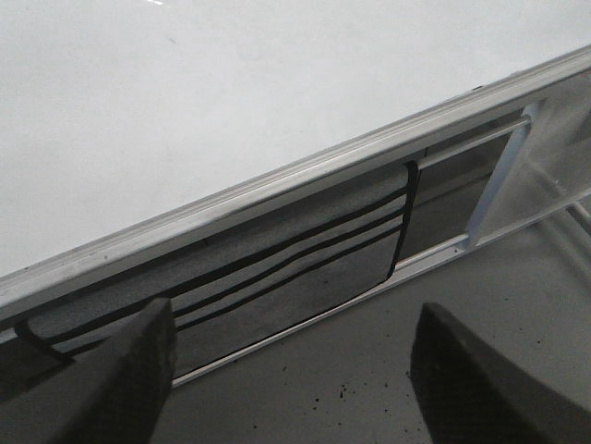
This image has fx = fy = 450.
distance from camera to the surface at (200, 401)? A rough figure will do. 1019 mm.
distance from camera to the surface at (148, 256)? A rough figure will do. 329 mm.
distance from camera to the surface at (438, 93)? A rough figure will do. 344 mm.
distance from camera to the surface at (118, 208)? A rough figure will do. 303 mm.
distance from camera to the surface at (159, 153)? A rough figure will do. 297 mm.
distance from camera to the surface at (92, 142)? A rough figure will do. 282 mm.
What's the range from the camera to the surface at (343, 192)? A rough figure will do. 436 mm.
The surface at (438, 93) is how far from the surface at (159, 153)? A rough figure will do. 207 mm.
